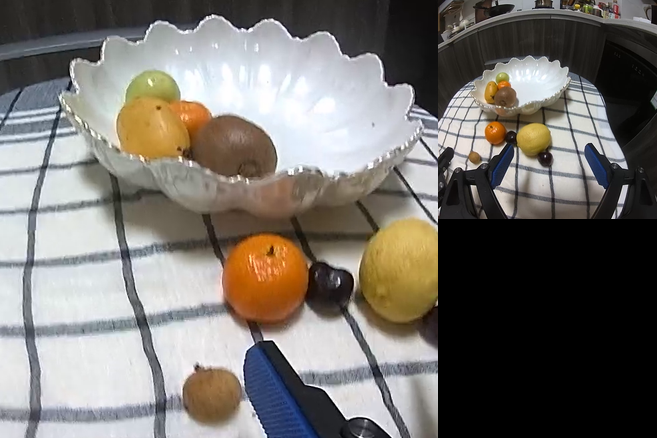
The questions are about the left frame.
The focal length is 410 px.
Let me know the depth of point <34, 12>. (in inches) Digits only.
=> 27.6
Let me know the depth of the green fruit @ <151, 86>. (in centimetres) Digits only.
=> 32.8
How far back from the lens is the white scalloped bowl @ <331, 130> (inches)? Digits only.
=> 14.5
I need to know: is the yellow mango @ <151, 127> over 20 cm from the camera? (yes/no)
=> yes
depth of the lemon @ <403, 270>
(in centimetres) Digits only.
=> 20.1
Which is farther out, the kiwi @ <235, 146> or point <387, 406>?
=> kiwi @ <235, 146>
